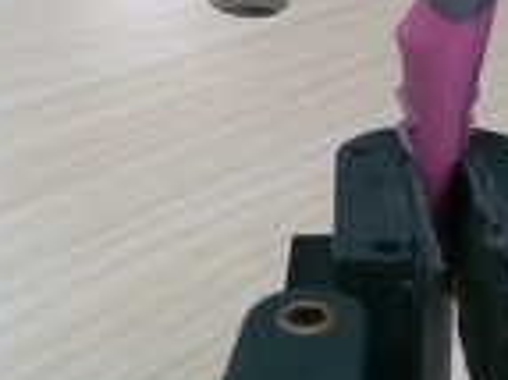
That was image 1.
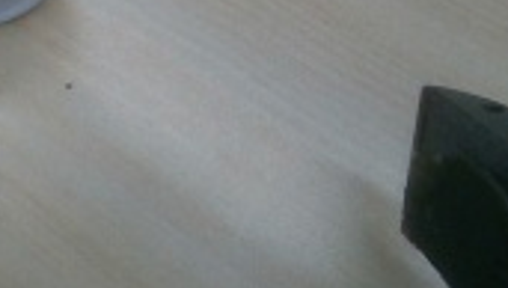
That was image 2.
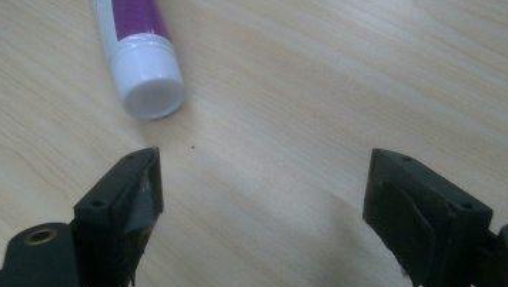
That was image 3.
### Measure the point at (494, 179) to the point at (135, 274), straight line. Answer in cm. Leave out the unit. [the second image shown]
6.6

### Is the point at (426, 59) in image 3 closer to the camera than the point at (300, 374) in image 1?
no

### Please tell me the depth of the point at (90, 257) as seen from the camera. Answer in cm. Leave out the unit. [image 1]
30.7

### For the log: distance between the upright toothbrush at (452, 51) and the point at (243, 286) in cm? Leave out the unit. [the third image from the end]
21.6

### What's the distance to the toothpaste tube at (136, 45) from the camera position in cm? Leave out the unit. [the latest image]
11.9

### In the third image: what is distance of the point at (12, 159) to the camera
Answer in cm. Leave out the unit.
13.4

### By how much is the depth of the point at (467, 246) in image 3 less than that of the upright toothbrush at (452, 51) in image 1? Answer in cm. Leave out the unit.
2.4

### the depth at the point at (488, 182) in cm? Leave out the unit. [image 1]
8.8

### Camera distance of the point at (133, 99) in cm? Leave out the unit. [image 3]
12.0

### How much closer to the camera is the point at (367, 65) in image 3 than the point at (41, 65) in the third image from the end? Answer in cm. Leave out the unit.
25.6

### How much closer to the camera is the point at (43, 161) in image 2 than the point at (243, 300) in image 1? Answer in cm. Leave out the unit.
16.7

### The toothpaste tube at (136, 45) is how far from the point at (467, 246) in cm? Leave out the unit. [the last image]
12.0

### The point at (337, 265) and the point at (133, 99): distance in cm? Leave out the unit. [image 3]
10.1

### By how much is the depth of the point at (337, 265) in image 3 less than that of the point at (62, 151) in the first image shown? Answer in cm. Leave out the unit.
23.9

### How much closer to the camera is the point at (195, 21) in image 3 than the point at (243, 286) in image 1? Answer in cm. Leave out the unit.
13.1

